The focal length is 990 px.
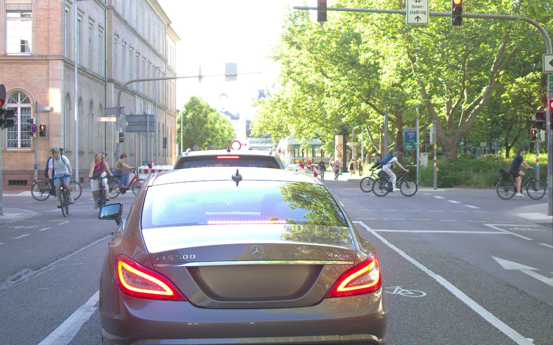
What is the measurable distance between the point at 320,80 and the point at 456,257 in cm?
5849

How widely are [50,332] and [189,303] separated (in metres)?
3.47

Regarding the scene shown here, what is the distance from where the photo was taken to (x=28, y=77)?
4436cm

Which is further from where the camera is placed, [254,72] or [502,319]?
[254,72]

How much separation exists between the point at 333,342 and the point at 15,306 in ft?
18.5

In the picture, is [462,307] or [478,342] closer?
[478,342]

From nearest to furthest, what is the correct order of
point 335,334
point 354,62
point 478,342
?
1. point 335,334
2. point 478,342
3. point 354,62

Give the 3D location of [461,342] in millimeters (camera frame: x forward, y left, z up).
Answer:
(8208, -1553, -1436)

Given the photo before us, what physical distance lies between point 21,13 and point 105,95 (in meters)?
9.56

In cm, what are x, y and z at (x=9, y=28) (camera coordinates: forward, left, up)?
(4436, 1194, 630)

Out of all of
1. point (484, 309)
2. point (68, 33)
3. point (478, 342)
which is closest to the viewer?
point (478, 342)

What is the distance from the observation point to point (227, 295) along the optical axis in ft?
18.8

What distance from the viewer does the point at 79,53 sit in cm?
4687

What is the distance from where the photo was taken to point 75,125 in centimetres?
4665

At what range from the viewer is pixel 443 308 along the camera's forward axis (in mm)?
10034

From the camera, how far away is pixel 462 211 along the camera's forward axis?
92.9 ft

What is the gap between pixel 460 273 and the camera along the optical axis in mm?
13198

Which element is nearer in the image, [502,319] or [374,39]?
[502,319]

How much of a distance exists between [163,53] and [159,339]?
240 feet

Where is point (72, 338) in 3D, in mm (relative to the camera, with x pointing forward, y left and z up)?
(8396, 1718, -1438)

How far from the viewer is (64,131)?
44.3 meters

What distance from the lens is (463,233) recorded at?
67.8 ft

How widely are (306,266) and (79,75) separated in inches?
1663
